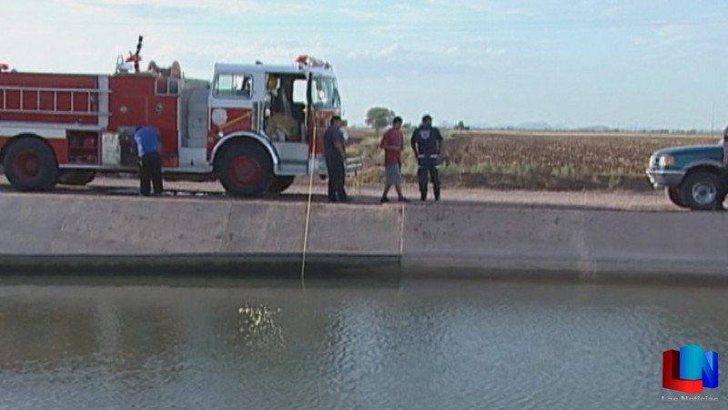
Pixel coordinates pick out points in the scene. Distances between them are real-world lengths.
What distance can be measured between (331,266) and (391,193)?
567 centimetres

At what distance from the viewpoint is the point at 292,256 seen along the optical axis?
14.2 m

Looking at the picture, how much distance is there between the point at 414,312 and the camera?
1190 cm

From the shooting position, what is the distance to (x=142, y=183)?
16.4 metres

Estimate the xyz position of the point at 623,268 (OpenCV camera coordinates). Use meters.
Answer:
(3.80, 0.93, 14.05)

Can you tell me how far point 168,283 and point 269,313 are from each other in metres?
2.54

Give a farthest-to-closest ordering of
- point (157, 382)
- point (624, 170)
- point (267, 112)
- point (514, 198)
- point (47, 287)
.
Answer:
point (624, 170) → point (514, 198) → point (267, 112) → point (47, 287) → point (157, 382)

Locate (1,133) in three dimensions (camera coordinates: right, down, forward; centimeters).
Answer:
(-651, -128, 1725)

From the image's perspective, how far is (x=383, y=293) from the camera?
1305 cm

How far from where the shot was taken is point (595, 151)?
144ft

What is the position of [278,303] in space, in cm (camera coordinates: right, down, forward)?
(-110, 128, 1247)

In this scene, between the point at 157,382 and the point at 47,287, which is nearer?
the point at 157,382

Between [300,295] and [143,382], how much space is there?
427 cm

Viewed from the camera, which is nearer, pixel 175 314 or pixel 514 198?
pixel 175 314

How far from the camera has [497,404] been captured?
8.39 meters

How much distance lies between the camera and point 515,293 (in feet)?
43.0

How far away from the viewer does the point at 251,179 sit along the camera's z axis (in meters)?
16.7

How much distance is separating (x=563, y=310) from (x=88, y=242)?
23.2 feet

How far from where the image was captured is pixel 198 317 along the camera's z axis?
1169 cm

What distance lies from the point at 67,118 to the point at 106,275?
161 inches

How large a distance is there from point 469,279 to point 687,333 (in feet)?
12.3

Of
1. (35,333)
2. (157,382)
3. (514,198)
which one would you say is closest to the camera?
(157,382)

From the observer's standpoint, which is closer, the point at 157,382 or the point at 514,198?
the point at 157,382
